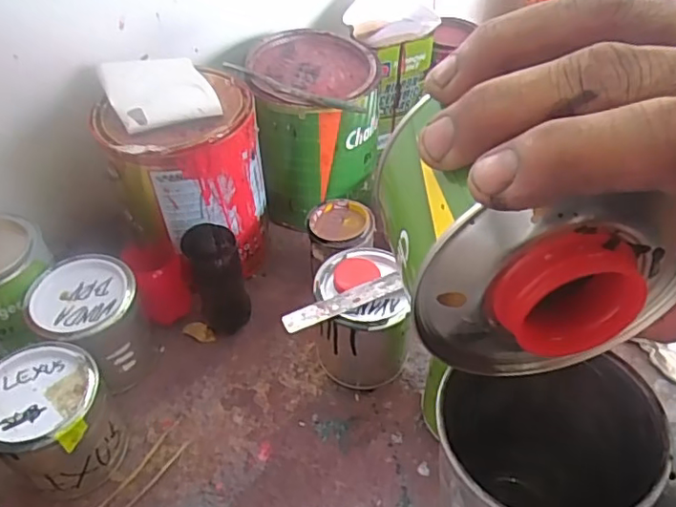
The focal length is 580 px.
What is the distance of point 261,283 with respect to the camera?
0.721 m

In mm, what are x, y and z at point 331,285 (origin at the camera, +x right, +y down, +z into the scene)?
(-6, 31, 566)

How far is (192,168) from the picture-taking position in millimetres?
579

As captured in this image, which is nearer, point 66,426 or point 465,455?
point 465,455

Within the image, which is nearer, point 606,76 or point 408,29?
point 606,76

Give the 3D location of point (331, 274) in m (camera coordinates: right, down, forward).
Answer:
(-0.006, 0.021, 0.579)

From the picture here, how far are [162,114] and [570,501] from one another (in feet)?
1.655

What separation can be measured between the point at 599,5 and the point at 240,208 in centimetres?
51.5

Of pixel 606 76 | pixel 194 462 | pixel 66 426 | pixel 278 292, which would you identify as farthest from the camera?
pixel 278 292

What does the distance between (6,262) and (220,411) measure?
0.892 feet

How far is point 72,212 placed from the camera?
0.732 meters

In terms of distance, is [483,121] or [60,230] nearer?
[483,121]

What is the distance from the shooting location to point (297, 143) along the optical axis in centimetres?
67.9

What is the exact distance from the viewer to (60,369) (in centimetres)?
52.2

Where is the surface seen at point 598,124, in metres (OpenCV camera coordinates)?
(0.063, -0.031, 0.140)

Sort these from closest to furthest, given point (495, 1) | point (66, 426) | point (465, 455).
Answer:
1. point (465, 455)
2. point (66, 426)
3. point (495, 1)

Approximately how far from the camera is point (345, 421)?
23.35 inches

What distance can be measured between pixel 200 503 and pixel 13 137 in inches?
17.64

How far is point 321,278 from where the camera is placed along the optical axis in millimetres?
575

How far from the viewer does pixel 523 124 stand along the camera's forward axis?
0.156m

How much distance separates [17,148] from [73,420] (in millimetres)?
347

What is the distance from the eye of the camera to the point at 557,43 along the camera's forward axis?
0.569 ft

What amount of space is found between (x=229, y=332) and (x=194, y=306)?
0.056 m
